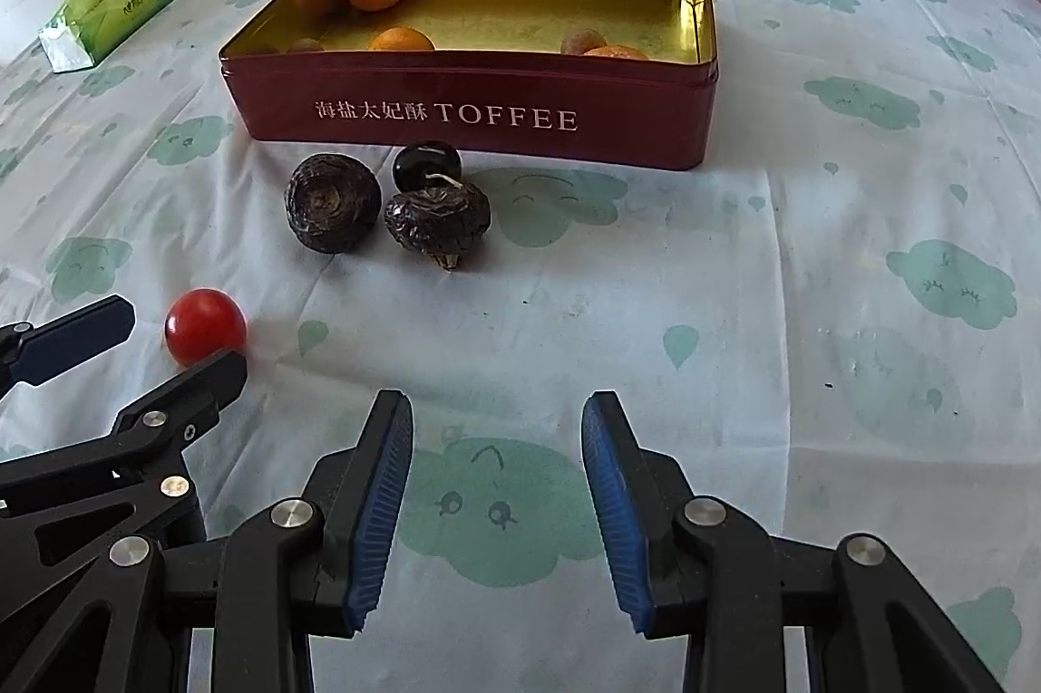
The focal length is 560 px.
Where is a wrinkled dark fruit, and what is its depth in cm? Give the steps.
Location: (335, 199)
Endpoints: (314, 250), (349, 157)
Size in the image = sqrt((349 - 314)**2 + (250 - 157)**2) = 99 px
True size ~ 3.8 cm
Distance from the camera = focal length * true size / size in the image = 560 * 3.8 / 99 = 21.5 cm
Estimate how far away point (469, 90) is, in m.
0.220
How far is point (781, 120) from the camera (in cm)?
24.3
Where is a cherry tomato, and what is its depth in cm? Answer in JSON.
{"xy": [204, 322], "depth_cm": 17.3}
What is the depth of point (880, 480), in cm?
13.5
